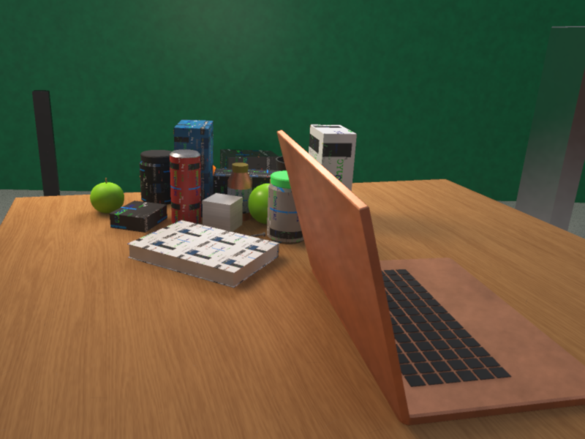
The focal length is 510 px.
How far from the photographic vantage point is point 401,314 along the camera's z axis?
636mm

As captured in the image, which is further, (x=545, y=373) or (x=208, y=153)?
(x=208, y=153)

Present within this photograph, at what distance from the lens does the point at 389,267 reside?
0.772 meters

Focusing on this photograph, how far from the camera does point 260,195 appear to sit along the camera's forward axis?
92.5cm

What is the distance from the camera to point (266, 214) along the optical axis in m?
0.926

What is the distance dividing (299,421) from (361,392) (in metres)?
0.077

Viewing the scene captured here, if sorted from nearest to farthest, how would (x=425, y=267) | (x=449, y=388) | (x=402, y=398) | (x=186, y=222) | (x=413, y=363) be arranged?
(x=402, y=398), (x=449, y=388), (x=413, y=363), (x=425, y=267), (x=186, y=222)

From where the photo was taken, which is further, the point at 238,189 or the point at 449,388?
the point at 238,189

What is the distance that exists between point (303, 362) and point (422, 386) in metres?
0.126

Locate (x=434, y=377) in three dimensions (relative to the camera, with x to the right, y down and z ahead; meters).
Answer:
(0.144, 0.159, 0.517)

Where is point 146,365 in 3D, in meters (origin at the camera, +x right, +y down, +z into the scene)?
(-0.152, 0.152, 0.533)

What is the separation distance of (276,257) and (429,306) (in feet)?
0.854

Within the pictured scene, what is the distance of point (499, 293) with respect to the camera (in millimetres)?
733

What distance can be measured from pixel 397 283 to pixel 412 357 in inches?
7.13

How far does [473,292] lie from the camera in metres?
0.706

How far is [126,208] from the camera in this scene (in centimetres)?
92.2

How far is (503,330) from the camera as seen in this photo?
2.011 ft

